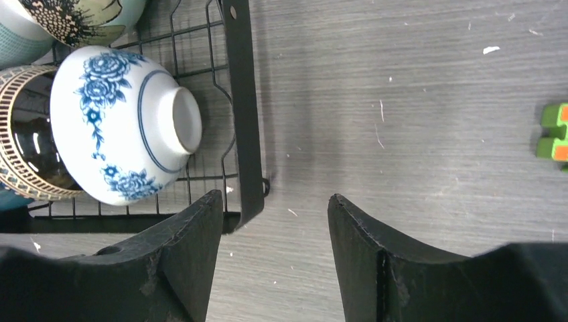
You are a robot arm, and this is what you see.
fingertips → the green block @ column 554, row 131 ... 20.1 centimeters
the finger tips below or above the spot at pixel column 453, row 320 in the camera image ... Above
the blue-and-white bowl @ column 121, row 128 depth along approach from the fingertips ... 4.7 centimeters
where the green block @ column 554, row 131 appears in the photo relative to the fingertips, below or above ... Above
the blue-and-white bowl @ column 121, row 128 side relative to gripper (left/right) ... Left
